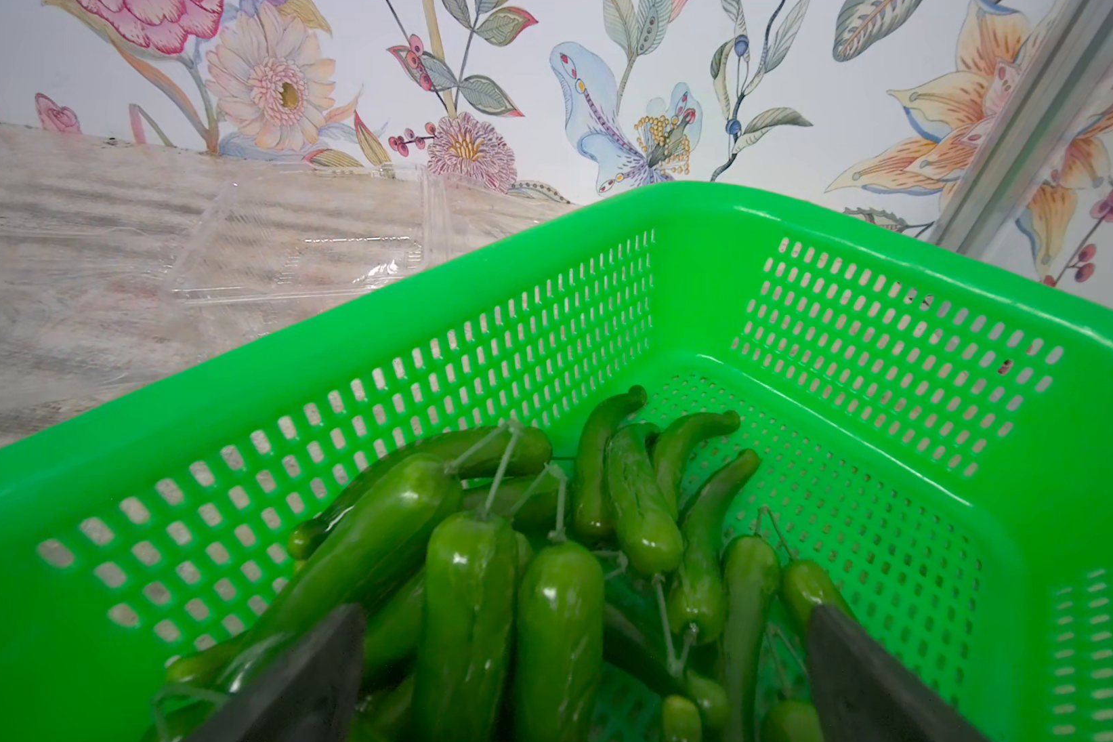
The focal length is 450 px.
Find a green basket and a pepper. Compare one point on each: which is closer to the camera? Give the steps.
Green basket: at (1002, 446), depth ≈ 22.1 cm
Pepper: at (460, 673), depth ≈ 9.4 cm
Depths: 9.4 < 22.1
Closer: pepper
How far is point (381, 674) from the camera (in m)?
0.11
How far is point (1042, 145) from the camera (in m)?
0.37
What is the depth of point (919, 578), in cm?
20.1
